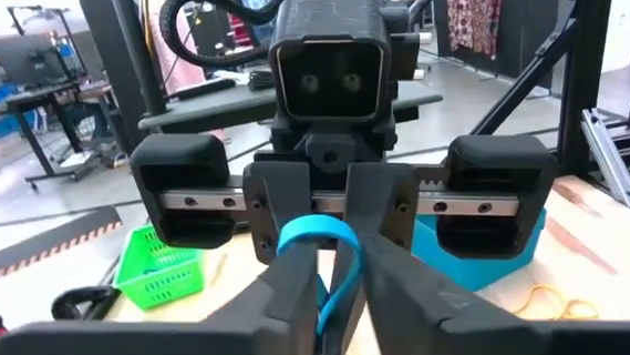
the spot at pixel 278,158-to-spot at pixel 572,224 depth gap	30.3 centimeters
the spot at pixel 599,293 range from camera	36.7 centimeters
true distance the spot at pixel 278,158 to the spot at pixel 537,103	382.1 centimeters
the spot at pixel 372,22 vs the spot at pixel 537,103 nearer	the spot at pixel 372,22
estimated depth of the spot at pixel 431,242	41.7 centimeters
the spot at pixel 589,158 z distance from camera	55.6 centimeters
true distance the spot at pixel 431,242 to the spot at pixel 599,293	17.0 centimeters
